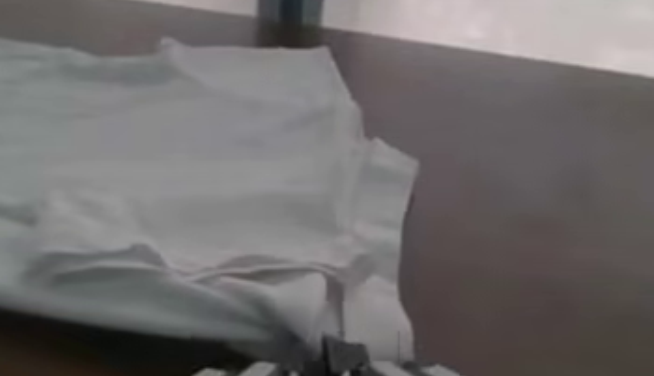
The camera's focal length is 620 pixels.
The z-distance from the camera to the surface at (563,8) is 82.6 cm.
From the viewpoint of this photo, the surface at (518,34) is 85.2 cm away.
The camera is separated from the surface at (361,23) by 89.4 cm.
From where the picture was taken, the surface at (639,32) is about 81.6 cm away.
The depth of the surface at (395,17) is 88.2 cm.
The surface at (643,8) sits 80.3 cm from the camera.
